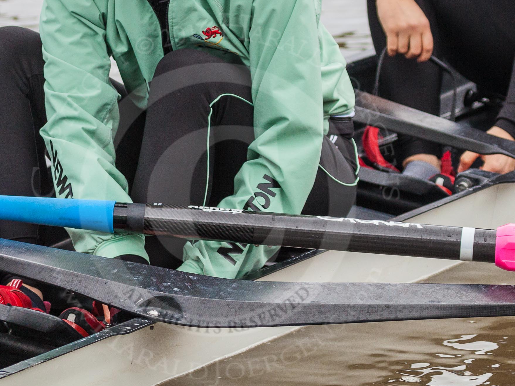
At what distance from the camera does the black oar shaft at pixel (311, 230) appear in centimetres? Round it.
Approx. 149 cm
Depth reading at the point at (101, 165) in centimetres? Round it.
Approx. 157 cm
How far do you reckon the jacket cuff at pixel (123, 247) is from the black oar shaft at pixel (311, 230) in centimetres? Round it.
Approx. 29 cm
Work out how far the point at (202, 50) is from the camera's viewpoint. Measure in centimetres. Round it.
Approx. 162 cm
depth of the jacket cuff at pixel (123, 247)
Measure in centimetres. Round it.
Approx. 154 cm
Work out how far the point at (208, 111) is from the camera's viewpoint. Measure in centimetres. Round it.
Approx. 155 cm
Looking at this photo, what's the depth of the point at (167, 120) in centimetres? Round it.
Approx. 154 cm
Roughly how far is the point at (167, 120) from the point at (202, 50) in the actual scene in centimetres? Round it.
Approx. 15 cm
